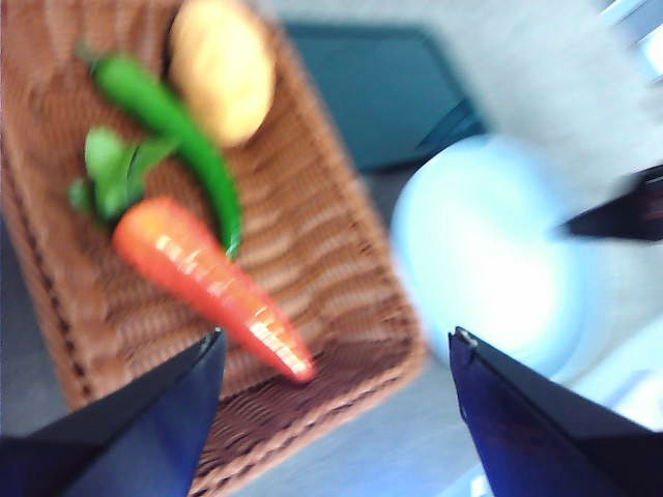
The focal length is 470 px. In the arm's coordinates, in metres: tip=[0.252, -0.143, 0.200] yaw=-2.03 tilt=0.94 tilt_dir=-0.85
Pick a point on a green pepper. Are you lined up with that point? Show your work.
Green pepper: at (171, 128)
Going straight down, the gripper lands at: (196, 435)
Offset right in the image ≈ -0.046 m
Offset up in the image ≈ 0.172 m
Image right, in the arm's axes = (cos(yaw), sin(yaw)) = (cos(-2.03), sin(-2.03)) = (-0.443, -0.896)
Image up, in the arm's axes = (-sin(yaw), cos(yaw)) = (0.896, -0.443)
Move = offset right × image right + offset up × image up = -0.046 × (-0.443, -0.896) + 0.172 × (0.896, -0.443) = (0.174, -0.035) m
New position = tip + move = (0.252, -0.143) + (0.174, -0.035) = (0.426, -0.178) m
Distance to move = √(0.174² + (-0.035)²) = 0.177 m
Lined up (within 0.02 m)? 0.177 ≥ 0.02, so no
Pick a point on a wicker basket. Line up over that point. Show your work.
Wicker basket: at (342, 269)
Going straight down, the gripper lands at: (196, 435)
Offset right in the image ≈ 0.078 m
Offset up in the image ≈ 0.106 m
Image right, in the arm's axes = (cos(yaw), sin(yaw)) = (cos(-2.03), sin(-2.03)) = (-0.443, -0.896)
Image up, in the arm's axes = (-sin(yaw), cos(yaw)) = (0.896, -0.443)
Move = offset right × image right + offset up × image up = 0.078 × (-0.443, -0.896) + 0.106 × (0.896, -0.443) = (0.060, -0.117) m
New position = tip + move = (0.252, -0.143) + (0.060, -0.117) = (0.312, -0.260) m
Distance to move = √(0.060² + (-0.117)²) = 0.131 m
Already lined up (within 0.02 m)? 0.131 ≥ 0.02, so no
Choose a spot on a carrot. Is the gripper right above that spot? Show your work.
Carrot: at (208, 285)
Going straight down, the gripper lands at: (196, 435)
Offset right in the image ≈ -0.011 m (measured parallel to the ground, though from here the point appears right of the landing spot)
Offset up in the image ≈ 0.072 m
Image right, in the arm's axes = (cos(yaw), sin(yaw)) = (cos(-2.03), sin(-2.03)) = (-0.443, -0.896)
Image up, in the arm's axes = (-sin(yaw), cos(yaw)) = (0.896, -0.443)
Move = offset right × image right + offset up × image up = -0.011 × (-0.443, -0.896) + 0.072 × (0.896, -0.443) = (0.069, -0.022) m
New position = tip + move = (0.252, -0.143) + (0.069, -0.022) = (0.321, -0.165) m
Distance to move = √(0.069² + (-0.022)²) = 0.072 m
Lined up (within 0.02 m)? 0.072 ≥ 0.02, so no
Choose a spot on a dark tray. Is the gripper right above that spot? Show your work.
Dark tray: at (378, 98)
Going straight down, the gripper lands at: (196, 435)
Offset right in the image ≈ 0.129 m
Offset up in the image ≈ 0.305 m
Image right, in the arm's axes = (cos(yaw), sin(yaw)) = (cos(-2.03), sin(-2.03)) = (-0.443, -0.896)
Image up, in the arm's axes = (-sin(yaw), cos(yaw)) = (0.896, -0.443)
Move = offset right × image right + offset up × image up = 0.129 × (-0.443, -0.896) + 0.305 × (0.896, -0.443) = (0.216, -0.251) m
New position = tip + move = (0.252, -0.143) + (0.216, -0.251) = (0.468, -0.394) m
Distance to move = √(0.216² + (-0.251)²) = 0.331 m
Lined up (within 0.02 m)? 0.331 ≥ 0.02, so no
